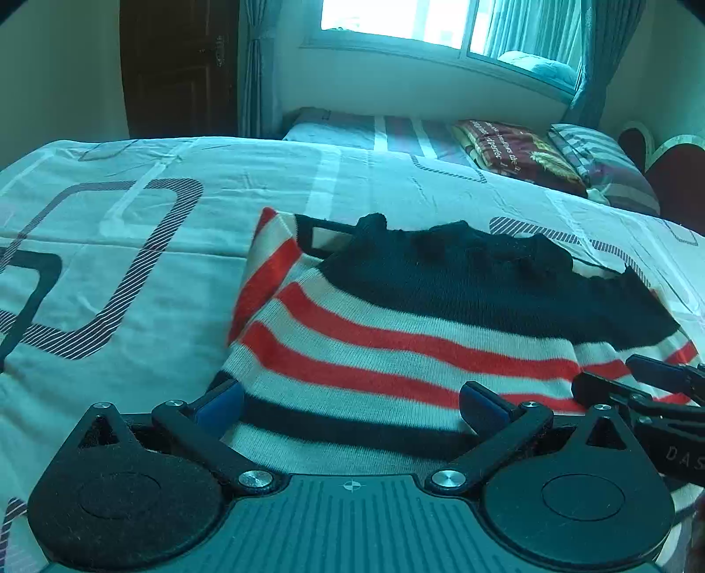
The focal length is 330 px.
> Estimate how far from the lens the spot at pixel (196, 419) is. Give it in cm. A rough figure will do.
The camera is 10 centimeters from the spot at pixel (196, 419).
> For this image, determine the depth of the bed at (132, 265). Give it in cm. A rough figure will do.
It's 23 centimeters away.
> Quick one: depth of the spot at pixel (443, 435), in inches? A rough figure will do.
Roughly 5 inches.
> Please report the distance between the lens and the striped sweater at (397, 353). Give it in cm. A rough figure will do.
I'd say 18 centimeters.
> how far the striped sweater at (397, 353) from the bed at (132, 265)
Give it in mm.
Best guess: 227 millimeters.
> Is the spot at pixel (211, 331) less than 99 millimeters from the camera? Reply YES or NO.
NO.
